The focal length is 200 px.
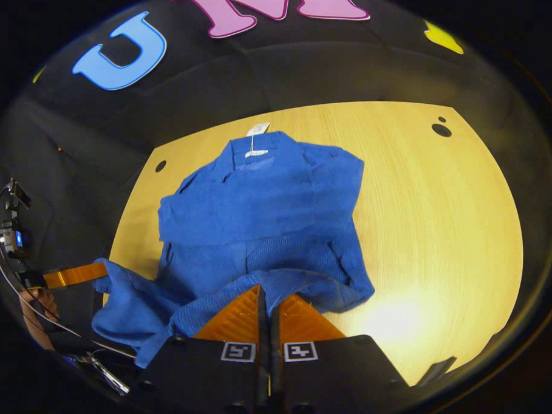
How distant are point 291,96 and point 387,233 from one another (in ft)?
1.472

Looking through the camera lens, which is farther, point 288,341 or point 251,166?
point 251,166

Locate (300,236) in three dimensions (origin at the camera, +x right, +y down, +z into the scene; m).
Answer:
(0.039, 0.051, 0.294)

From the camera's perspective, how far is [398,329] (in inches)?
7.27

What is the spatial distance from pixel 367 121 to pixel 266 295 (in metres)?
0.478

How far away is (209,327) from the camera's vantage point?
8.0 cm

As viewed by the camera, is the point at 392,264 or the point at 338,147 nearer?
the point at 392,264

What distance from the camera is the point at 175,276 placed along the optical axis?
12.39 inches

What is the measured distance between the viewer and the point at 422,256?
0.749ft

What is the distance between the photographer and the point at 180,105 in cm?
46.7

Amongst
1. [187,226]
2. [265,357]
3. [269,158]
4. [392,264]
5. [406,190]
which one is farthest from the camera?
[269,158]

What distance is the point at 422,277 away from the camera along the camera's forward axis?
0.213 metres

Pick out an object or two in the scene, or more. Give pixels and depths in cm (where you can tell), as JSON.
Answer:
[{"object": "blue shirt", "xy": [262, 217], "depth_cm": 32.2}, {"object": "table", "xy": [437, 234]}]

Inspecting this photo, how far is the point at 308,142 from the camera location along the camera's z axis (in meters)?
0.415

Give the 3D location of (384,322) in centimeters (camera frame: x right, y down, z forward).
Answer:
(16.1, 18.5, 19.9)

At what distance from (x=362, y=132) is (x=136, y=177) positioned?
0.859m

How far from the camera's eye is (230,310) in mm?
100

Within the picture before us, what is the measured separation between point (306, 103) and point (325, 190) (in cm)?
33.8
